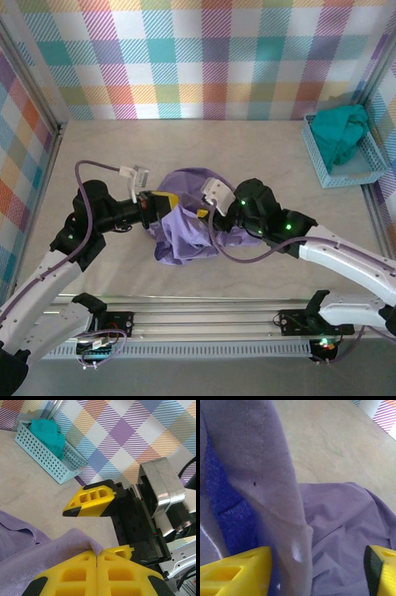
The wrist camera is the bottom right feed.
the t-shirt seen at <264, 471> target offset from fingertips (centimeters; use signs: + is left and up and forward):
+2.3, +4.7, +0.2
